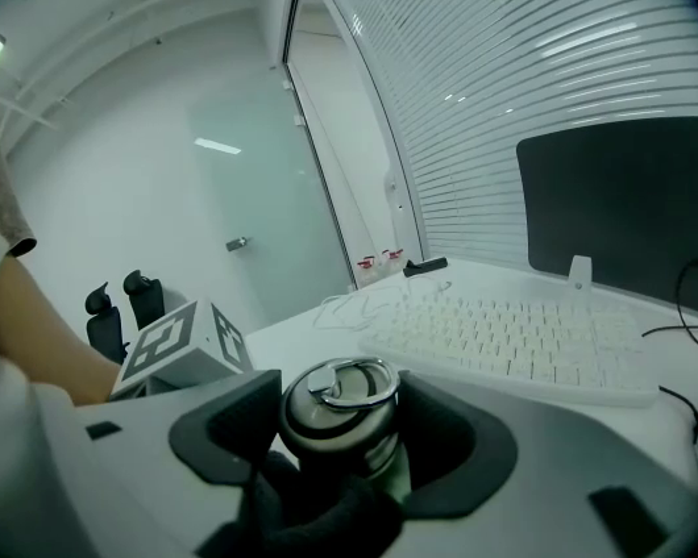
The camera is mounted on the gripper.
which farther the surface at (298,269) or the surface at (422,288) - the surface at (298,269)
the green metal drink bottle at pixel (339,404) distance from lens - 7.9 cm
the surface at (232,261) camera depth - 144.9 cm
